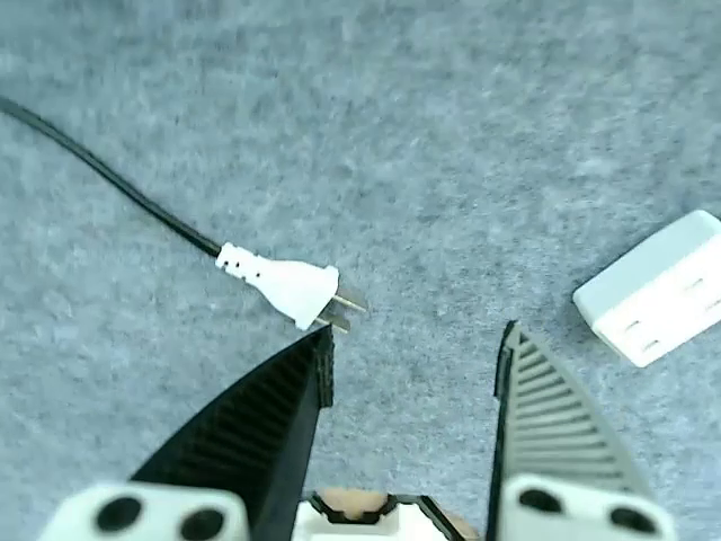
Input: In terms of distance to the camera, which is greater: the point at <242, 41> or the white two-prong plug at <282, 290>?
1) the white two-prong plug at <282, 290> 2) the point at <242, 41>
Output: 1
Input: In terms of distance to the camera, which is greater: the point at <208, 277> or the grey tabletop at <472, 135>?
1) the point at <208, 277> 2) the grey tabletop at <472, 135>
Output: 1
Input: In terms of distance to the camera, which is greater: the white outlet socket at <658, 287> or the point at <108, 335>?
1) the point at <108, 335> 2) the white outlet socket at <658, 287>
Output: 1
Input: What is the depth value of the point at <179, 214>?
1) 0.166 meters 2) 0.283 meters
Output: 1
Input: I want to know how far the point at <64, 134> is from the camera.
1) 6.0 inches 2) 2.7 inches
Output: 1
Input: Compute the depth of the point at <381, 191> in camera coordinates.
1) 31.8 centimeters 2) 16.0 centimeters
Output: 2
